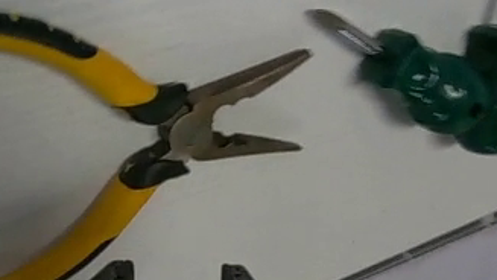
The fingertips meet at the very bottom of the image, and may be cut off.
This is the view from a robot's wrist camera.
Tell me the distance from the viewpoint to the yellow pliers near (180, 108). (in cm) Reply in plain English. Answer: The range from the camera to the yellow pliers near (180, 108) is 22.0cm.
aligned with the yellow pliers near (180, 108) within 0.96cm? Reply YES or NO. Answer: NO.
